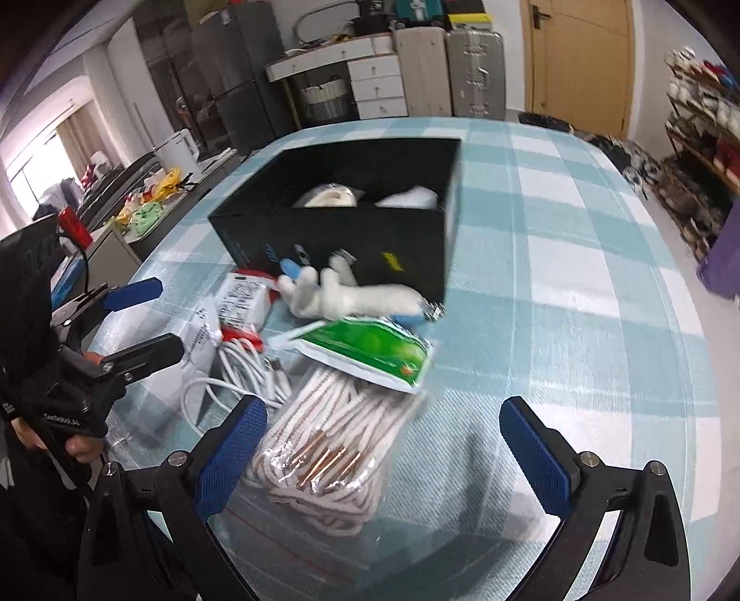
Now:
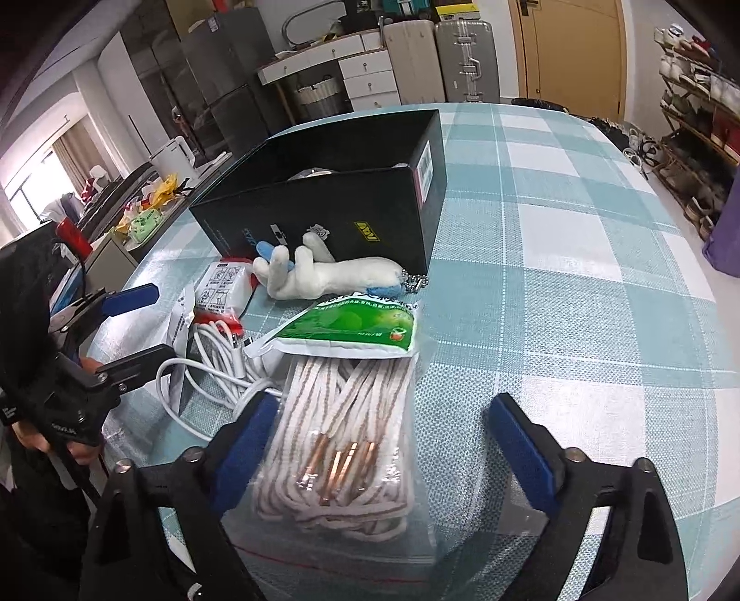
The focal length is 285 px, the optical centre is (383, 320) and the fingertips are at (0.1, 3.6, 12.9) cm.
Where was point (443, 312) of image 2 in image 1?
[456, 340]
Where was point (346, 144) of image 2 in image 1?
[367, 165]
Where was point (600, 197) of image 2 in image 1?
[604, 231]
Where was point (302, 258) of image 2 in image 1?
[329, 281]
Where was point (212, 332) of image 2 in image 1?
[237, 350]
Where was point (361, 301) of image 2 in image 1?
[384, 326]
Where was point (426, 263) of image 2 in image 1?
[443, 292]
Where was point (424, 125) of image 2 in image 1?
[451, 159]
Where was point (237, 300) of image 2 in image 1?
[258, 316]
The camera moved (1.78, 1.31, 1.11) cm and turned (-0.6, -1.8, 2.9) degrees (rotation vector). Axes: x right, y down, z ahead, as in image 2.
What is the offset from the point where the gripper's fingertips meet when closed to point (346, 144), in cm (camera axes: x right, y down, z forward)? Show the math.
Match in image 1: (367, 165)
Lens distortion: too large to triangulate
Depth by eye ≈ 21.6 cm
Right of the camera ≈ -3.4 cm
Down from the camera ≈ -15.5 cm
From the fingertips = (right, down, depth) - fingertips = (-3.4, -15.5, 21.6) - (0.1, 3.6, 12.9) = (-3.5, -19.1, 8.7) cm
Would closing now pinch that exact spot? no
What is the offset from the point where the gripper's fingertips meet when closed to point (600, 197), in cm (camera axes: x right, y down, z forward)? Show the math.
Match in image 1: (604, 231)
Lens distortion: too large to triangulate
Depth by eye ≈ 18.8 cm
Right of the camera ≈ 20.0 cm
Down from the camera ≈ -11.4 cm
From the fingertips = (right, down, depth) - fingertips = (20.0, -11.4, 18.8) - (0.1, 3.6, 12.9) = (19.9, -15.0, 5.9) cm
Would closing now pinch that exact spot? no
